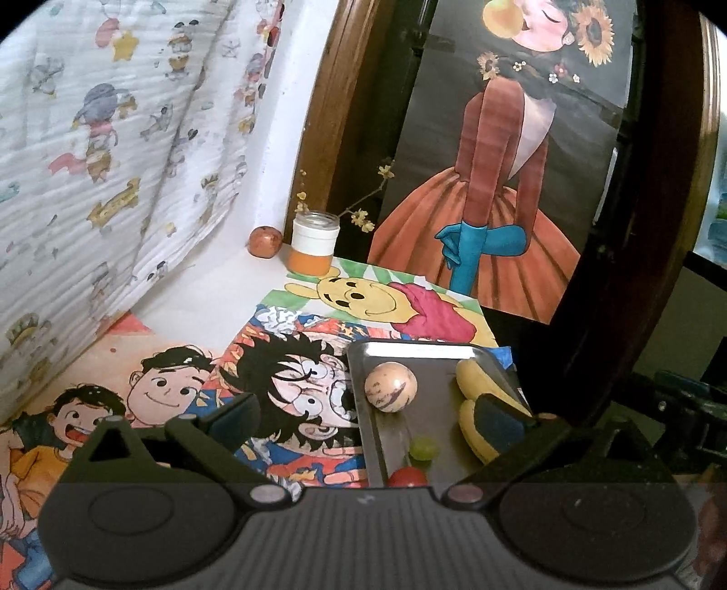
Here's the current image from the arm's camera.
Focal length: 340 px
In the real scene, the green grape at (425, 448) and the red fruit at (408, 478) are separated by 47mm, point to point.
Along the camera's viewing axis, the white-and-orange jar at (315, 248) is 570mm out.
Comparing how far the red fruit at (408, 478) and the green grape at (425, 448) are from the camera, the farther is the green grape.
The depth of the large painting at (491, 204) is 809mm.
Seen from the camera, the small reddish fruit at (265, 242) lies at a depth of 602mm.
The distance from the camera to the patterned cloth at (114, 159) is 211mm.
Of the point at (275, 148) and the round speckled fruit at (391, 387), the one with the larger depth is the point at (275, 148).
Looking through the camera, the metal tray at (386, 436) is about 308mm away.
